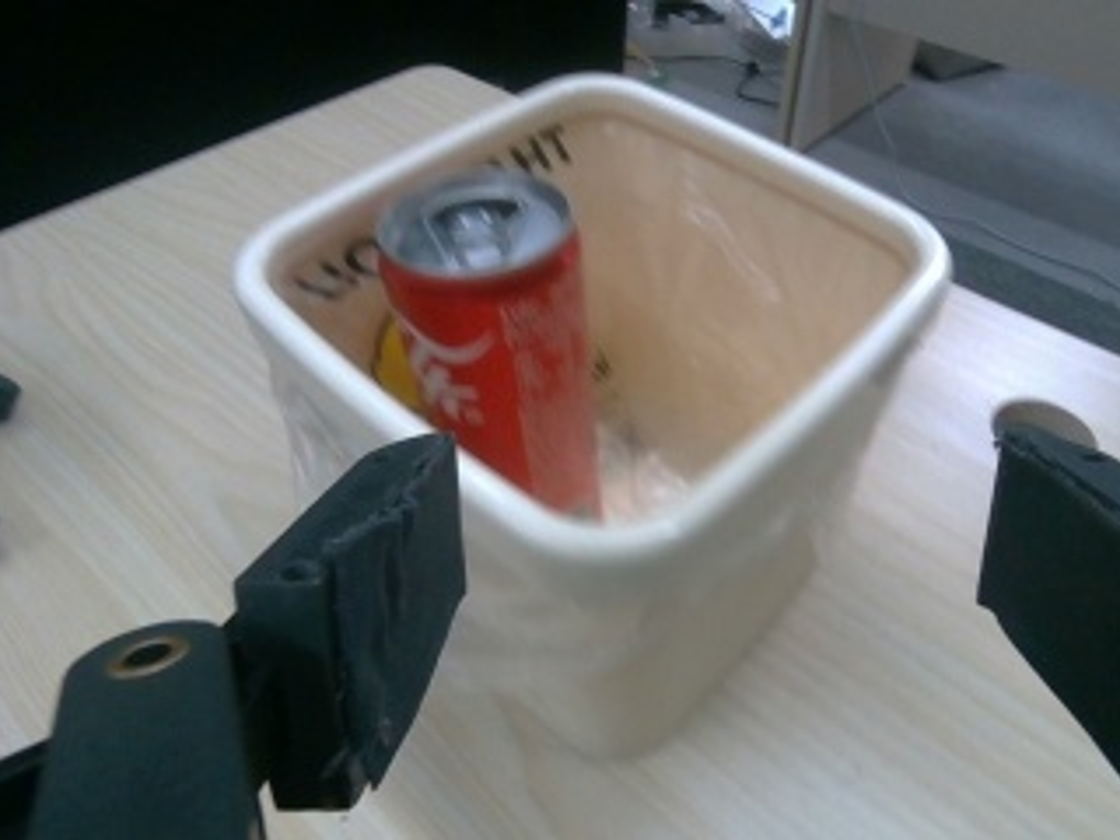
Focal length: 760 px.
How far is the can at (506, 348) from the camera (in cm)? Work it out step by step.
True size ≈ 5.1 cm
Edges: (409, 358), (587, 340)
Apparent size = sqrt((587 - 409)^2 + (358 - 340)^2) = 179 px
Depth = focal length * true size / apparent size = 760 * 5.1 / 179 = 21.7 cm
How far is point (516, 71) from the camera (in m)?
1.45
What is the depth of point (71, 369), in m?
0.38
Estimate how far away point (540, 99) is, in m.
0.26
